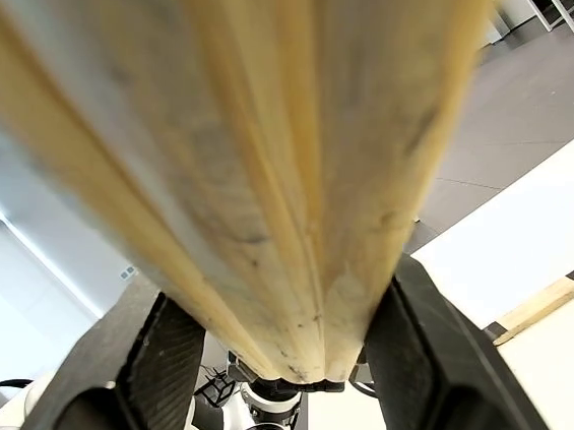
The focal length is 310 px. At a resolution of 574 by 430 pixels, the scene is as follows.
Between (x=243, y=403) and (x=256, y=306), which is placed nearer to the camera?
(x=256, y=306)

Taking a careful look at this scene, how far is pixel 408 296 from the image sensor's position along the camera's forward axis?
61mm

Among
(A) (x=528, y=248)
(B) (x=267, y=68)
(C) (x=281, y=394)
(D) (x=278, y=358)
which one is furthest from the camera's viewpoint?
(A) (x=528, y=248)

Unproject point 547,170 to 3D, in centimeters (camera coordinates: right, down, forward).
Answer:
(48.9, -8.4, 58.5)

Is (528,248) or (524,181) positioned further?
(524,181)

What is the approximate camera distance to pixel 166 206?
0.04m

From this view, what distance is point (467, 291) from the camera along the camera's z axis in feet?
1.55

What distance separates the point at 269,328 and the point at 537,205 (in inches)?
24.56

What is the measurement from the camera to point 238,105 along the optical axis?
34 millimetres

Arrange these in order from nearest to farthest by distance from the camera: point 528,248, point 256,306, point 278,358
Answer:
point 256,306 → point 278,358 → point 528,248

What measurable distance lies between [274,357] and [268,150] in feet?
0.21

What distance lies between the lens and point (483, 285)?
461mm

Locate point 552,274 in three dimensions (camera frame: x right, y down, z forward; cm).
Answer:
(33.9, 7.7, 39.2)

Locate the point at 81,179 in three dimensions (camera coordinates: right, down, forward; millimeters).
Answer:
(-26, -4, 40)

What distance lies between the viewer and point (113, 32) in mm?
30

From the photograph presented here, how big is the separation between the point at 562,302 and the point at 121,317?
45.8 centimetres

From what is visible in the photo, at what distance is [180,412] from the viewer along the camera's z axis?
68 millimetres

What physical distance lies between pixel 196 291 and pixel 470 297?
0.51 metres

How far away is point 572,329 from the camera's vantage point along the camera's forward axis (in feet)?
1.04

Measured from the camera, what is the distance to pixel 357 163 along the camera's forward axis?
4.0cm

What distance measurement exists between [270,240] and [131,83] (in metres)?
0.03

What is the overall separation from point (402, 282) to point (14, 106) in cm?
6.7

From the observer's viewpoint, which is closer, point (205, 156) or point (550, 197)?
point (205, 156)
